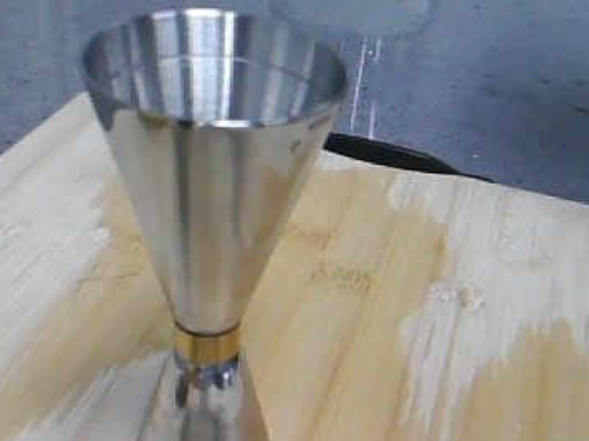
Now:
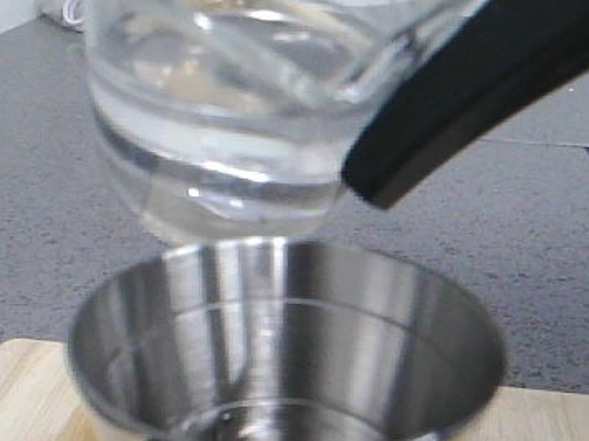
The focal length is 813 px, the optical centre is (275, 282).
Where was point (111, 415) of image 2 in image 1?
moved
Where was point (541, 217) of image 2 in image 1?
out of view
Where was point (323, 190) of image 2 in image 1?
moved
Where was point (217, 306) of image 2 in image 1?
moved
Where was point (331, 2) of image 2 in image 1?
out of view
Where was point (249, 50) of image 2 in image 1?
out of view
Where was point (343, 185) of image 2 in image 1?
moved
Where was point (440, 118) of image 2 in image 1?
moved
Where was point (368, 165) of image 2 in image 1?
moved
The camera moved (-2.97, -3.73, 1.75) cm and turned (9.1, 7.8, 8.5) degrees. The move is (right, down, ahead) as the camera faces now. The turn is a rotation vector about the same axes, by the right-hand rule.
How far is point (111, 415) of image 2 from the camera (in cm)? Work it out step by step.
Match in image 1: it moved, so can't triangulate
Depth by eye ≈ 7.8 cm
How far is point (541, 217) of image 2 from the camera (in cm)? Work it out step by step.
Match in image 1: out of view, so can't triangulate
Depth by eye ≈ 55.3 cm
